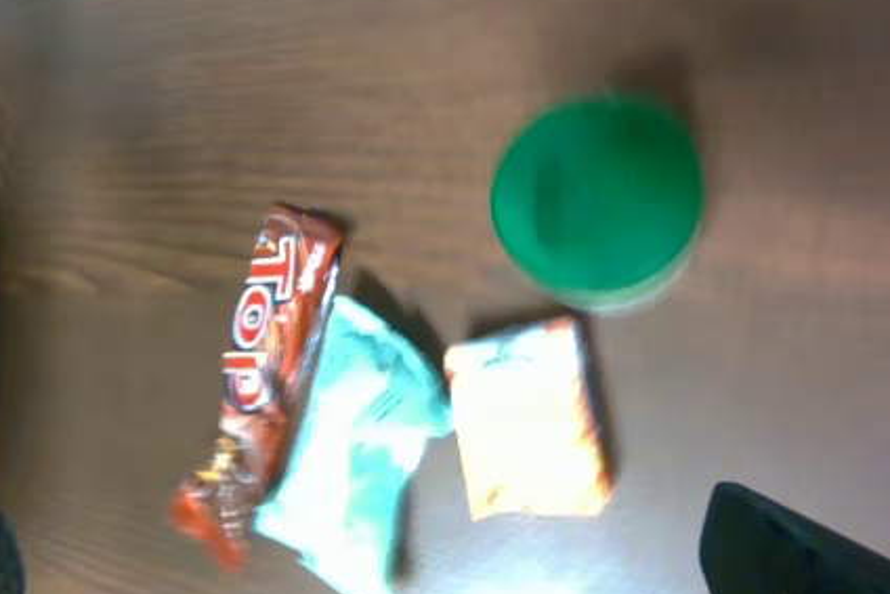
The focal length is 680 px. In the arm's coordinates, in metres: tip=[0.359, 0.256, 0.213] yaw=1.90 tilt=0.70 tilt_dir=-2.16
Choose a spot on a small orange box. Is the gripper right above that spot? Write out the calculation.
Small orange box: at (525, 418)
Going straight down, the gripper lands at: (576, 448)
Gap right in the picture ≈ -0.020 m
Gap up in the picture ≈ 0.011 m
Picture right, in the arm's axes = (cos(yaw), sin(yaw)) = (cos(1.90), sin(1.90)) = (-0.323, 0.946)
Picture up, in the arm's axes = (-sin(yaw), cos(yaw)) = (-0.946, -0.323)
Move = gap right * picture right + gap up * picture up = -0.020 * (-0.323, 0.946) + 0.011 * (-0.946, -0.323) = (-0.004, -0.022) m
Goal = tip + move = (0.359, 0.256) + (-0.004, -0.022) = (0.355, 0.234) m
Length of the move = sqrt((-0.004)^2 + (-0.022)^2) = 0.022 m
Lined up (within 0.02 m)? 0.022 >= 0.02, so no
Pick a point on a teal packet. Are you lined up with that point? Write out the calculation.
Teal packet: at (353, 439)
Going straight down, the gripper lands at: (576, 448)
Gap right in the picture ≈ -0.088 m
Gap up in the picture ≈ 0.002 m
Picture right, in the arm's axes = (cos(yaw), sin(yaw)) = (cos(1.90), sin(1.90)) = (-0.323, 0.946)
Picture up, in the arm's axes = (-sin(yaw), cos(yaw)) = (-0.946, -0.323)
Move = gap right * picture right + gap up * picture up = -0.088 * (-0.323, 0.946) + 0.002 * (-0.946, -0.323) = (0.027, -0.084) m
Goal = tip + move = (0.359, 0.256) + (0.027, -0.084) = (0.386, 0.172) m
Length of the move = sqrt(0.027^2 + (-0.084)^2) = 0.088 m
Lined up (within 0.02 m)? 0.088 >= 0.02, so no
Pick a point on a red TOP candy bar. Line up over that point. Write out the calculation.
Red TOP candy bar: at (273, 364)
Going straight down, the gripper lands at: (576, 448)
Gap right in the picture ≈ -0.145 m
Gap up in the picture ≈ 0.035 m
Picture right, in the arm's axes = (cos(yaw), sin(yaw)) = (cos(1.90), sin(1.90)) = (-0.323, 0.946)
Picture up, in the arm's axes = (-sin(yaw), cos(yaw)) = (-0.946, -0.323)
Move = gap right * picture right + gap up * picture up = -0.145 * (-0.323, 0.946) + 0.035 * (-0.946, -0.323) = (0.014, -0.148) m
Goal = tip + move = (0.359, 0.256) + (0.014, -0.148) = (0.373, 0.108) m
Length of the move = sqrt(0.014^2 + (-0.148)^2) = 0.149 m
Already lined up (within 0.02 m)? 0.149 >= 0.02, so no
